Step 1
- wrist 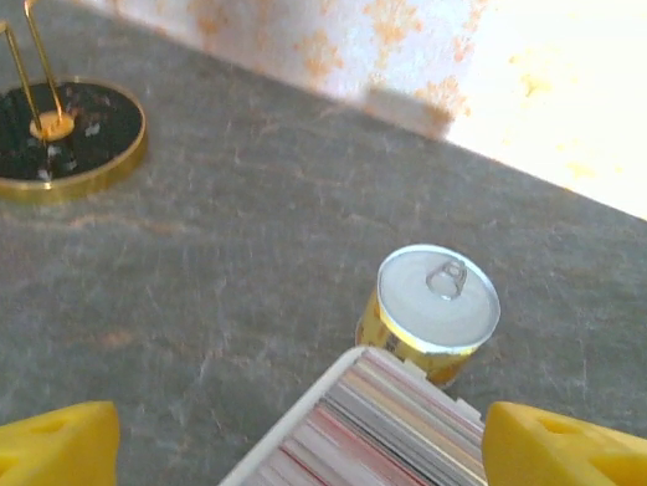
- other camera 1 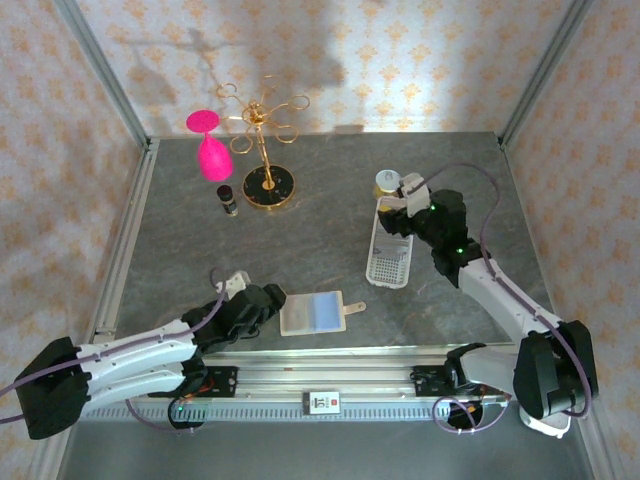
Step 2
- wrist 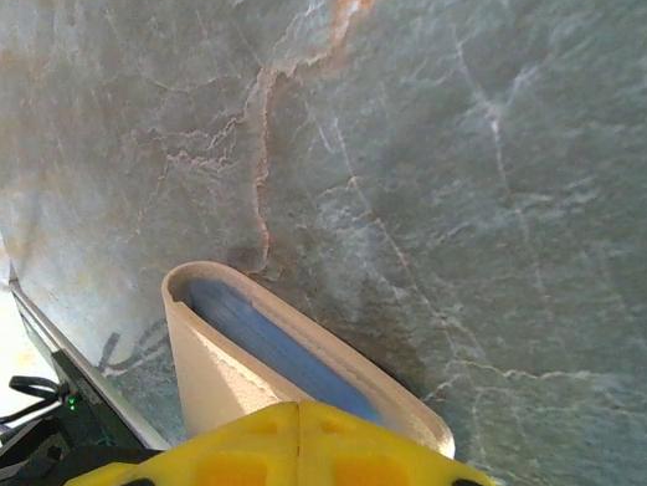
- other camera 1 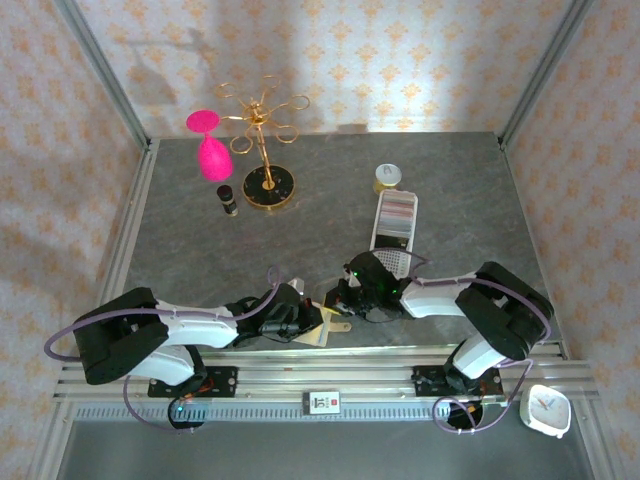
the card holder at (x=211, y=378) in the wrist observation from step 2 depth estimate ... 12 cm.
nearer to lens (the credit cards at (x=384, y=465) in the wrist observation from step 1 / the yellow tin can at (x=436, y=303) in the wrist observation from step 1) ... The credit cards.
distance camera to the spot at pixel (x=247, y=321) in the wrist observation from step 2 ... 12 cm.
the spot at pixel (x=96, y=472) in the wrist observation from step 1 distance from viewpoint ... 8 cm.
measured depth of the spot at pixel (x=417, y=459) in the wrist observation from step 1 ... 23 cm.
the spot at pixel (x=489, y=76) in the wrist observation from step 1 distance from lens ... 45 cm.
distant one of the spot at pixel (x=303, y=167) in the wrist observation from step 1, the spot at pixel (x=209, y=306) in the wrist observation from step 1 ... The spot at pixel (x=303, y=167) in the wrist observation from step 1.
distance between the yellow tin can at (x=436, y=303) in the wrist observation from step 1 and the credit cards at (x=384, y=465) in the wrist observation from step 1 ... 10 cm.
